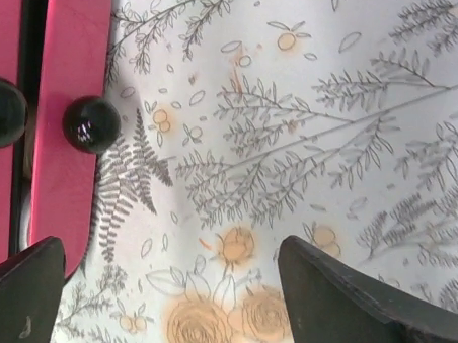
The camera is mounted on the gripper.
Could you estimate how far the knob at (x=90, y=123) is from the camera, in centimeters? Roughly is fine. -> 22 cm
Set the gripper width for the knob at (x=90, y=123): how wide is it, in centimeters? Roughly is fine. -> 3 cm
